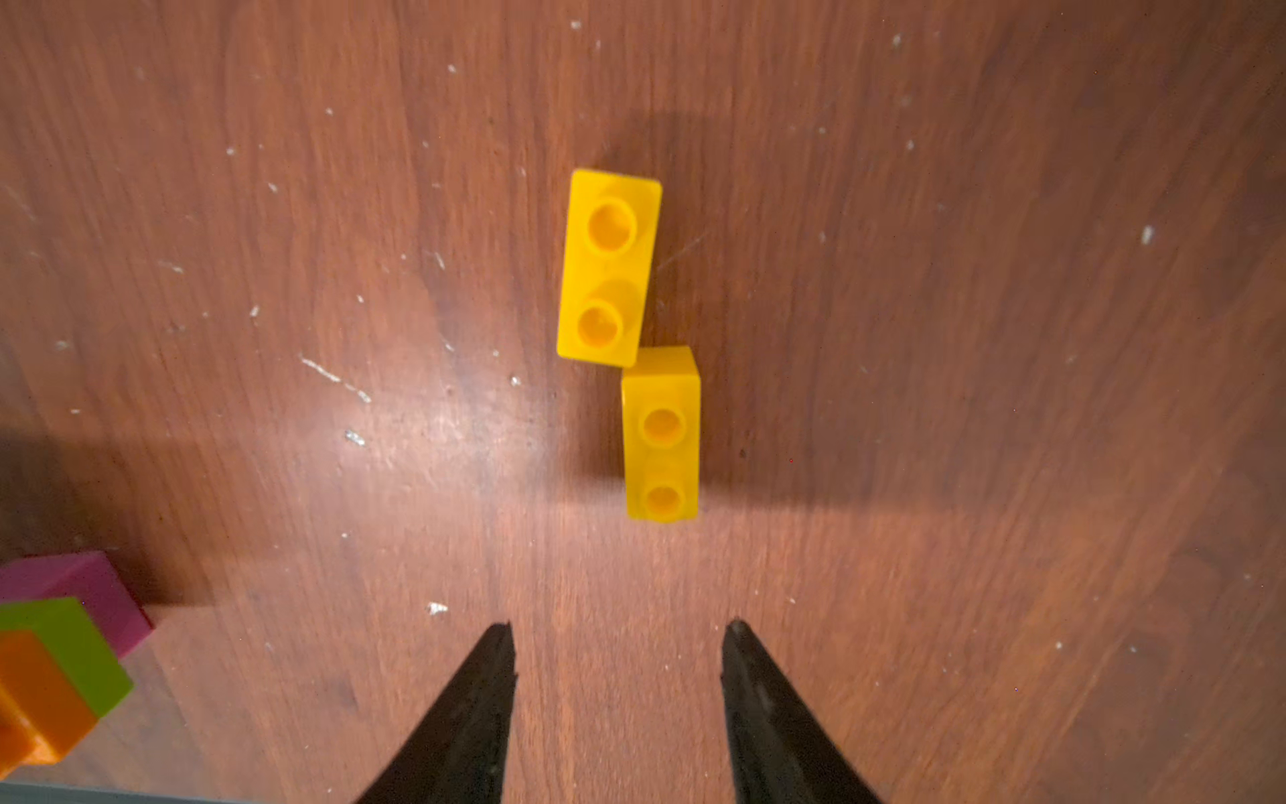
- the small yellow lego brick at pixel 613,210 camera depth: 7.6 centimeters
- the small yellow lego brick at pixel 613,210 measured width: 1.5 centimeters
